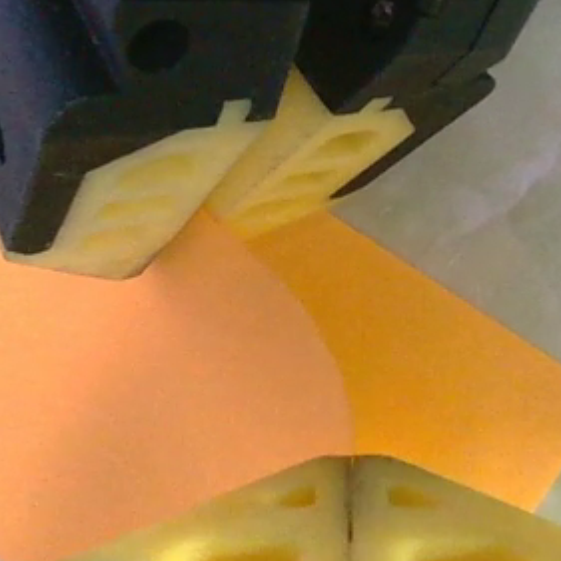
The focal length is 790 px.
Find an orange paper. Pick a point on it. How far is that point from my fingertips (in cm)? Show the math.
Where the fingertips would meet: pixel (352, 448), depth ≈ 9.5 cm
Orange paper: pixel (452, 394), depth ≈ 13.8 cm
Forward = object depth - fingertip depth = 13.8 - 9.5 = 4.3 cm
Right of the fingertips ≈ 1.8 cm
Down from the fingertips ≈ 0.4 cm
Straight-line distance = sqrt(forward^2 + right^2 + down^2) = sqrt(4.3^2 + 1.8^2 + 0.4^2) = 4.7 cm
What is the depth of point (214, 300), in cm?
15.6
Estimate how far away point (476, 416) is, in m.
0.14
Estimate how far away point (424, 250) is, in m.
0.15
